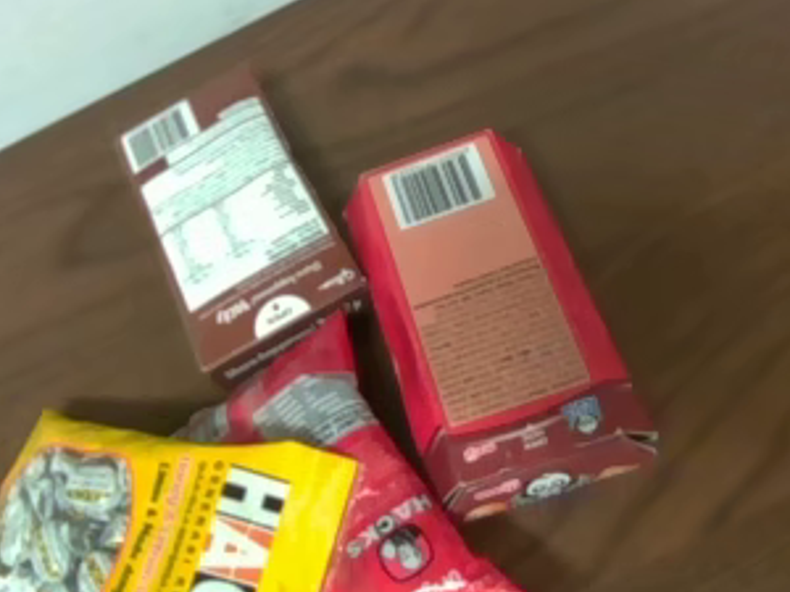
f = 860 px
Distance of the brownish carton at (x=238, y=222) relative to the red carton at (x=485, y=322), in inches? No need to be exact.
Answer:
5 in
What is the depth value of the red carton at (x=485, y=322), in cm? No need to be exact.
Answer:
31 cm
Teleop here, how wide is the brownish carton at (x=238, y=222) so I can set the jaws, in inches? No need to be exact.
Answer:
3 in
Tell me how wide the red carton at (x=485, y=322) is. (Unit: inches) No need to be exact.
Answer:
3 in
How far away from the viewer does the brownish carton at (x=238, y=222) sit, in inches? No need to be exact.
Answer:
15 in
